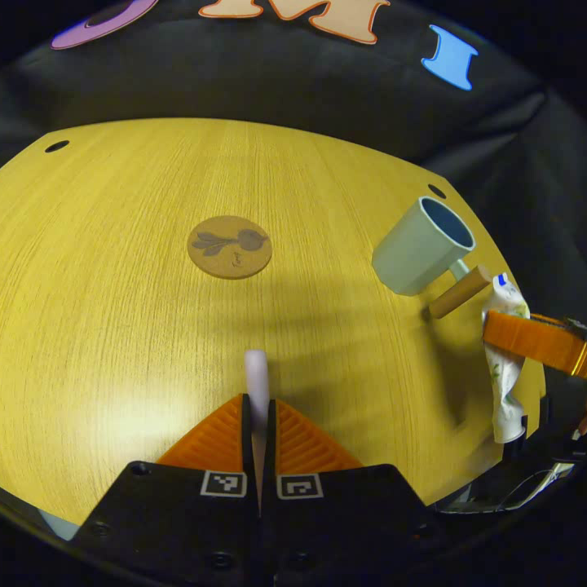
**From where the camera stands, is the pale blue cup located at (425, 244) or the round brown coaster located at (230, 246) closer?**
the pale blue cup

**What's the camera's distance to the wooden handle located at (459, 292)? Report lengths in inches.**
7.2 inches

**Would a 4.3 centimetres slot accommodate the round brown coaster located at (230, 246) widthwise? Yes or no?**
no

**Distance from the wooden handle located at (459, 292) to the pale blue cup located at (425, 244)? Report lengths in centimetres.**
5.7 centimetres

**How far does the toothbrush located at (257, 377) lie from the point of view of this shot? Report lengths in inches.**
5.5 inches

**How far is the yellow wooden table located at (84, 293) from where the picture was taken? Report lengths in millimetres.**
192 millimetres

